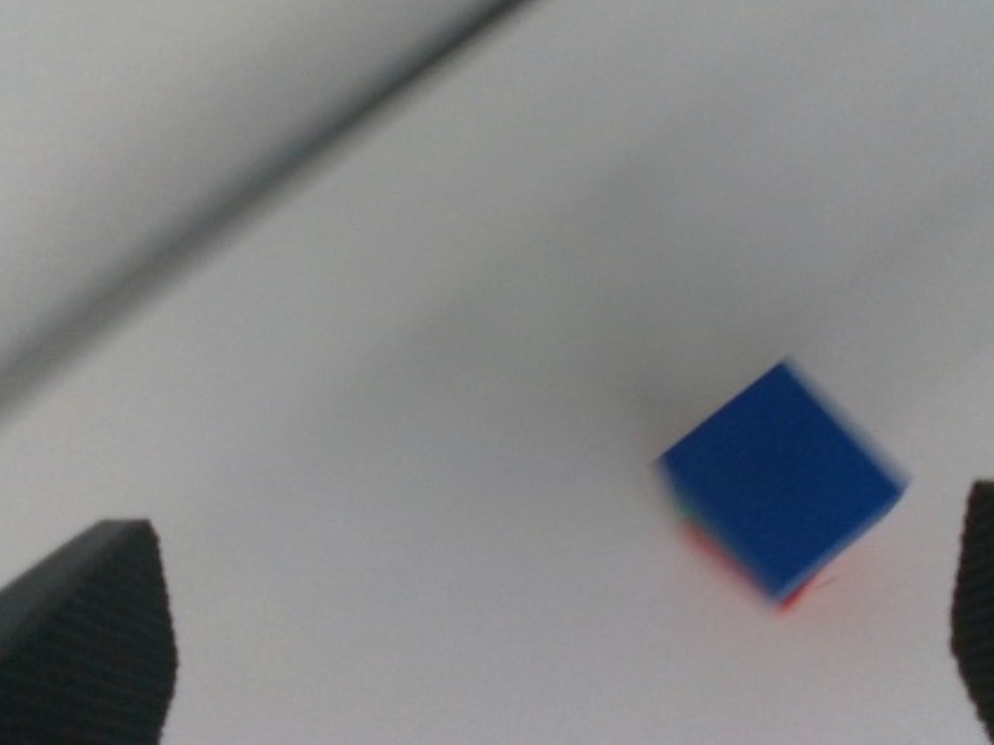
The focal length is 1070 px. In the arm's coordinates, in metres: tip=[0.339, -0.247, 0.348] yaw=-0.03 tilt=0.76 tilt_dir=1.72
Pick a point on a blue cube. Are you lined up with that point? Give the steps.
Blue cube: pixel (819, 499)
Where the gripper would land, going straight down: (696, 680)
Gap right in the picture ~ 0.046 m
Gap up in the picture ~ 0.041 m
Picture right, in the arm's axes = (cos(yaw), sin(yaw)) = (cos(-0.03), sin(-0.03)) = (1.000, -0.030)
Picture up, in the arm's axes = (-sin(yaw), cos(yaw)) = (0.030, 1.000)
Move = gap right * picture right + gap up * picture up = 0.046 * (1.000, -0.030) + 0.041 * (0.030, 1.000) = (0.047, 0.040) m
New position = tip + move = (0.339, -0.247) + (0.047, 0.040) = (0.386, -0.207) m
Length of the move = sqrt(0.047**2 + 0.040**2) = 0.062 m
Lined up (within 0.02 m)? 0.062 >= 0.02, so no
